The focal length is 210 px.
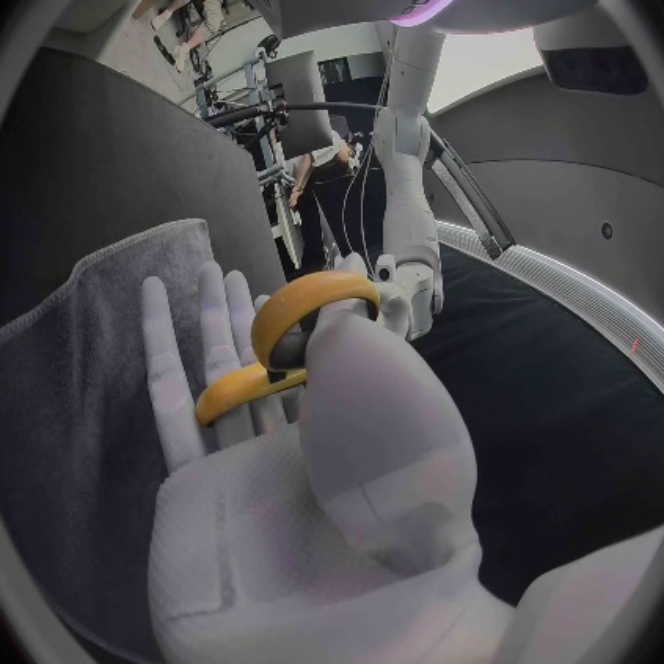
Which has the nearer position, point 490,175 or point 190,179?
point 190,179

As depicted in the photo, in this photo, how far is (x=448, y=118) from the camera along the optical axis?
1.357 metres

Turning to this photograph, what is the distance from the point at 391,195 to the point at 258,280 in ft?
1.013

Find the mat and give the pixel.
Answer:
(79, 399)

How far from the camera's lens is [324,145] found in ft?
3.631

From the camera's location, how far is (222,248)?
11.59 inches

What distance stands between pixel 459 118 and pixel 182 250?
2142 millimetres

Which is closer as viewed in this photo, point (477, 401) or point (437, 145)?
point (437, 145)

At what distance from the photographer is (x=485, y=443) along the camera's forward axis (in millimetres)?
754

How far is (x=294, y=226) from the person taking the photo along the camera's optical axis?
1734 millimetres

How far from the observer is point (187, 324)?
0.185 m

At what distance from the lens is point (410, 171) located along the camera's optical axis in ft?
1.163

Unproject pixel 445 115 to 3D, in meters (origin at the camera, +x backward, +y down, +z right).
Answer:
(-1.373, -1.584, 1.046)

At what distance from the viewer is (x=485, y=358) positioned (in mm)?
1049

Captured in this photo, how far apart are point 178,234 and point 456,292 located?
6.070ft

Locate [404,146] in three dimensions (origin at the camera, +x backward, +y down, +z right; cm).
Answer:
(-35.4, -30.4, 14.9)

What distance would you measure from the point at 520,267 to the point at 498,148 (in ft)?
2.629

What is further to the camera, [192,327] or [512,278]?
[512,278]
